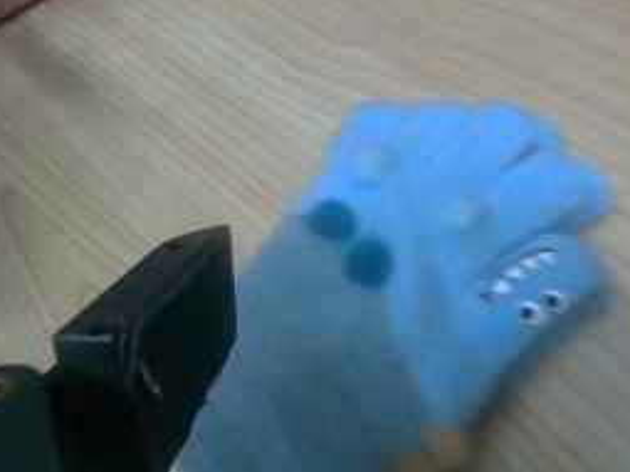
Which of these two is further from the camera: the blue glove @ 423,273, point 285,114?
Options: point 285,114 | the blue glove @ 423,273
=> point 285,114
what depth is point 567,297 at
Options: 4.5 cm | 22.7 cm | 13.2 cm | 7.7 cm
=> 13.2 cm
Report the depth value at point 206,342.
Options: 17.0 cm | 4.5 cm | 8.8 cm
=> 8.8 cm
